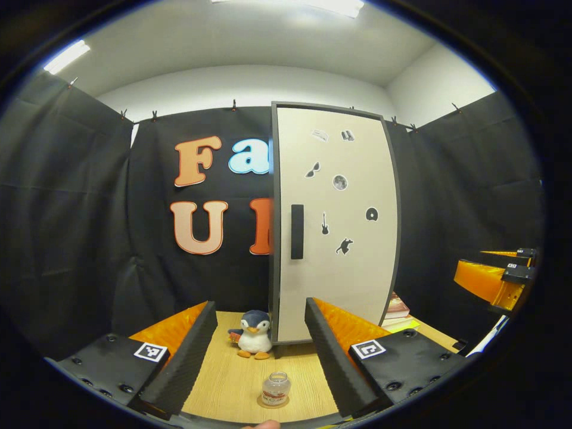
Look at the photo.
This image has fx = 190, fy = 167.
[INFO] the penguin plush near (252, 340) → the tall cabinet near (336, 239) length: 47.2cm
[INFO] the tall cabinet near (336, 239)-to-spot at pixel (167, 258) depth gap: 41.7cm
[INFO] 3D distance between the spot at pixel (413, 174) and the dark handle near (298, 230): 119.9cm
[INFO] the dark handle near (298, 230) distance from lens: 44.3cm
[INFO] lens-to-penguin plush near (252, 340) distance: 50.5cm
